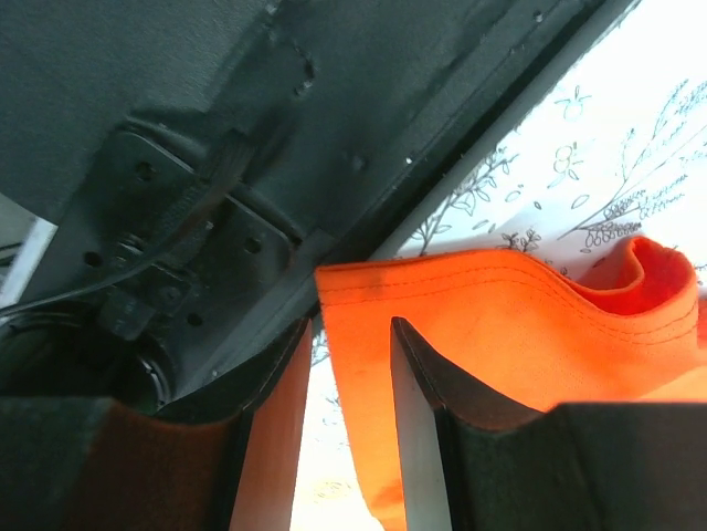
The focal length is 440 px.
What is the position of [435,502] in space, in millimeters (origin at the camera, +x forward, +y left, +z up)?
(69, -13, -37)

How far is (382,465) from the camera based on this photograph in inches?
7.83

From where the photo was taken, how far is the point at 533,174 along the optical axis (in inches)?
5.60

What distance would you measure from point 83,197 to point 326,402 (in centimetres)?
12.3

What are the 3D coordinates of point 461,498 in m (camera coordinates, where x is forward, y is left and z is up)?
(0.061, -0.015, -0.032)

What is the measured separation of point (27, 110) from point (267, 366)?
0.111m

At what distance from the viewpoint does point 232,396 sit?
0.081 m

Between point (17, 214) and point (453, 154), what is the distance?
14.8 centimetres

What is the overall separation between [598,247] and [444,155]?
0.067 meters

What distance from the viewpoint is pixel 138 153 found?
0.444 ft

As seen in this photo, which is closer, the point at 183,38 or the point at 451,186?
the point at 183,38

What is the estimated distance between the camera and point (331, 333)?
161 millimetres

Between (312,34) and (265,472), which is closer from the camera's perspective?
(265,472)

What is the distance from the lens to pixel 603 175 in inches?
5.62

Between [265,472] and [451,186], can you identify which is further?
[451,186]

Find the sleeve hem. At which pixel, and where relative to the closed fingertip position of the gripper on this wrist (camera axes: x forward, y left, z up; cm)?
[497,311], offset (1.1, -5.4, 0.4)

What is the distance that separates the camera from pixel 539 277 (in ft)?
0.486

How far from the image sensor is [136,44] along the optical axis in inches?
4.82
